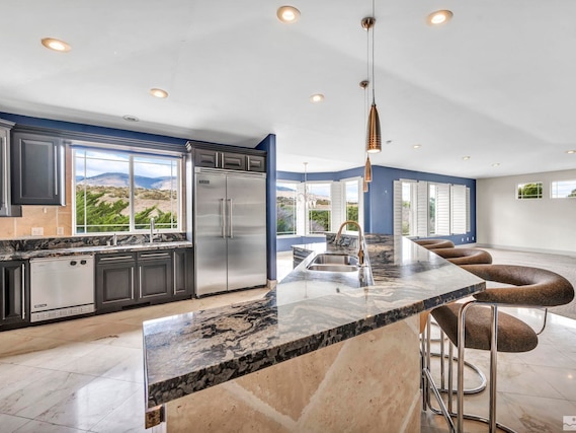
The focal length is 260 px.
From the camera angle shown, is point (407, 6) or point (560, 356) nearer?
point (407, 6)

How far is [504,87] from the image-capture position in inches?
112

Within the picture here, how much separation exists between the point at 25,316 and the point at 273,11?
4003mm

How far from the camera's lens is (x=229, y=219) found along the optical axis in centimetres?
416

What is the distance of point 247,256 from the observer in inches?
171

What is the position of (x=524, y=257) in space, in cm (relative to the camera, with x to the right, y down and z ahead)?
(668, 114, 706)

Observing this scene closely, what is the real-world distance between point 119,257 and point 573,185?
36.1ft

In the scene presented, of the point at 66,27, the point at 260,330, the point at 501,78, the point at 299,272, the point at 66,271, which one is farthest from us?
the point at 66,271

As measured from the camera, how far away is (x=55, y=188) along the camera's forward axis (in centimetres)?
349

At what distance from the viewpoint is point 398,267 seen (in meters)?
1.44

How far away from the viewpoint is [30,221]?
139 inches

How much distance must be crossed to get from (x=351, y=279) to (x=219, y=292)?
10.6ft

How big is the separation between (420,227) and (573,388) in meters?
6.42

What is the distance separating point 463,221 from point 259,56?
9.30 m

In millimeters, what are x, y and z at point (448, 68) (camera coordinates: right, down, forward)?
(1577, -1442, 2490)

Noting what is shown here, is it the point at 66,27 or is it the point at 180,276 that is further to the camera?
the point at 180,276

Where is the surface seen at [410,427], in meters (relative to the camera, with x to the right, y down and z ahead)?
(0.43, 0.74, 0.90)

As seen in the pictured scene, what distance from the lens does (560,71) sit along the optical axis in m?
2.47

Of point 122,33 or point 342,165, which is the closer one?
point 122,33

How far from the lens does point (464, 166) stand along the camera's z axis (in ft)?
22.9

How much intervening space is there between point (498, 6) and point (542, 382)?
2.72 metres

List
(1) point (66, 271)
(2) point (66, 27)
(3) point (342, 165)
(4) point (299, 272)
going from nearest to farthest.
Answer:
(4) point (299, 272) → (2) point (66, 27) → (1) point (66, 271) → (3) point (342, 165)

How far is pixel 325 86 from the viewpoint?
9.50 ft
